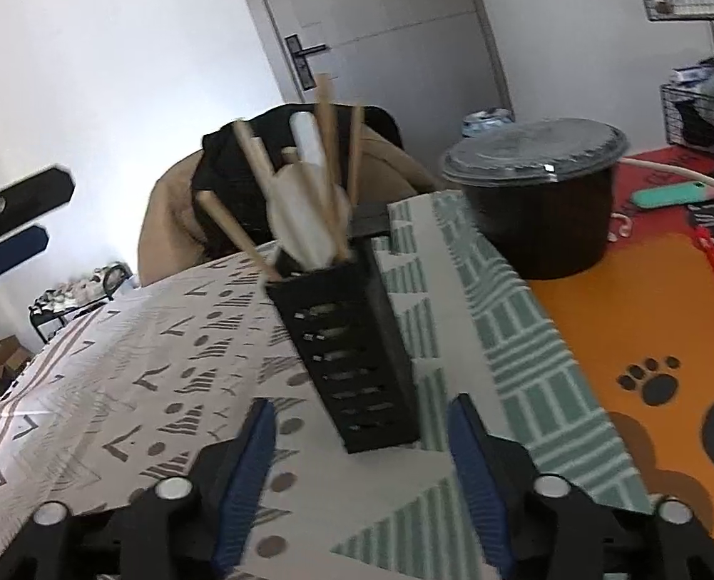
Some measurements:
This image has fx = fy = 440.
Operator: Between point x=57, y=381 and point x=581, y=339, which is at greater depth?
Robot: point x=57, y=381
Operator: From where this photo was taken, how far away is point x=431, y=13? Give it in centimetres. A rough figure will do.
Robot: 146 centimetres
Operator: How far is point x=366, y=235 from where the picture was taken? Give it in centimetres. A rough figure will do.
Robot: 20 centimetres
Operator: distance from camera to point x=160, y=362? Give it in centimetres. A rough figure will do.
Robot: 41 centimetres
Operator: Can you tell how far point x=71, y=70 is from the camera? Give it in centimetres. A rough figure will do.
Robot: 147 centimetres
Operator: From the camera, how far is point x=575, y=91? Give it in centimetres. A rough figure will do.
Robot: 104 centimetres
